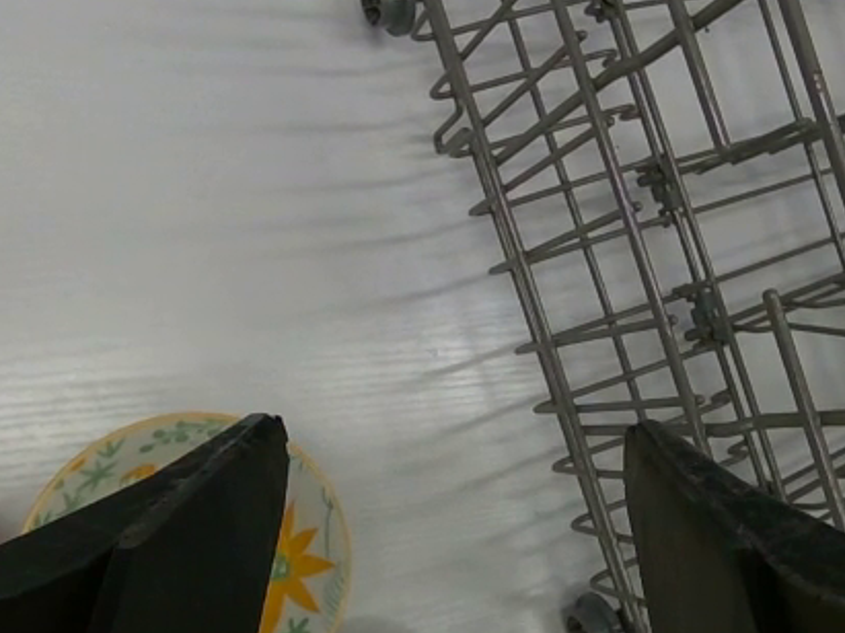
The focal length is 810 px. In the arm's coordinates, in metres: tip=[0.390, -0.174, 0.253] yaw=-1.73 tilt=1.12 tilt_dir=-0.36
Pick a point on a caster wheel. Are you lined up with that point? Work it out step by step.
Caster wheel: pixel (595, 627)
Going straight down, the gripper lands at: (279, 469)
Offset right in the image ~ 0.149 m
Offset up in the image ~ -0.076 m
Image right, in the arm's axes = (cos(yaw), sin(yaw)) = (cos(-1.73), sin(-1.73)) = (-0.159, -0.987)
Image up, in the arm's axes = (-sin(yaw), cos(yaw)) = (0.987, -0.159)
Move = offset right * image right + offset up * image up = 0.149 * (-0.159, -0.987) + (-0.076) * (0.987, -0.159) = (-0.099, -0.135) m
Goal = tip + move = (0.390, -0.174) + (-0.099, -0.135) = (0.291, -0.309) m
Length of the move = sqrt((-0.099)**2 + (-0.135)**2) = 0.167 m
Lined up (within 0.02 m)? 0.167 >= 0.02, so no
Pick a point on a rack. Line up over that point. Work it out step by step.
Rack: pixel (732, 229)
Going straight down, the gripper lands at: (279, 469)
Offset right in the image ~ 0.250 m
Offset up in the image ~ 0.138 m
Image right, in the arm's axes = (cos(yaw), sin(yaw)) = (cos(-1.73), sin(-1.73)) = (-0.159, -0.987)
Image up, in the arm's axes = (-sin(yaw), cos(yaw)) = (0.987, -0.159)
Move = offset right * image right + offset up * image up = 0.250 * (-0.159, -0.987) + 0.138 * (0.987, -0.159) = (0.096, -0.269) m
Goal = tip + move = (0.390, -0.174) + (0.096, -0.269) = (0.486, -0.443) m
Length of the move = sqrt(0.096**2 + (-0.269)**2) = 0.286 m
Lined up before moving (within 0.02 m)? 0.286 >= 0.02, so no
